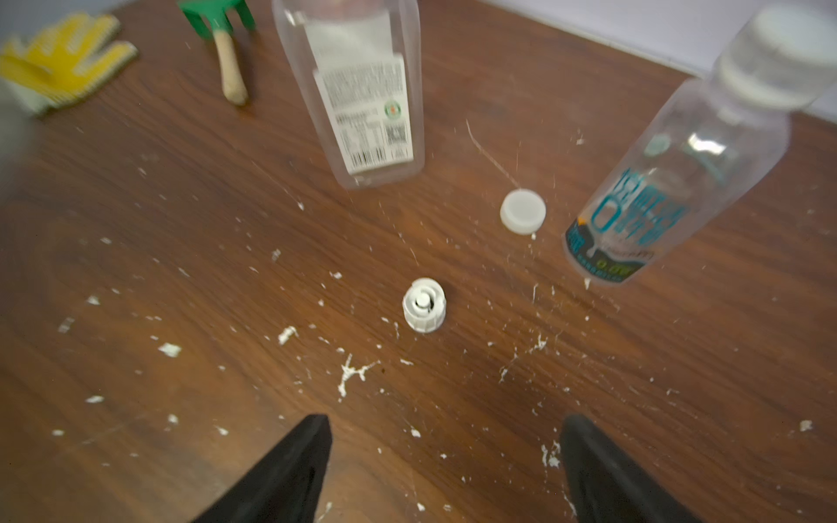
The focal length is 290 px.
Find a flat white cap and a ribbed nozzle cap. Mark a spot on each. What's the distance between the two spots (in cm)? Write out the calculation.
Flat white cap: at (524, 212), depth ≈ 28.5 cm
Ribbed nozzle cap: at (423, 303), depth ≈ 22.5 cm
Gap across the image ≈ 12.1 cm
Depth gap = 28.5 - 22.5 = 6.0 cm
Straight-line distance = √(gap across the image² + depth gap²) = √(12.1² + 6.0²) = 13.5 cm
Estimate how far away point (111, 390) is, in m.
0.21
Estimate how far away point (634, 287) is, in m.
0.26
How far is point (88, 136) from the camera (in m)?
0.32
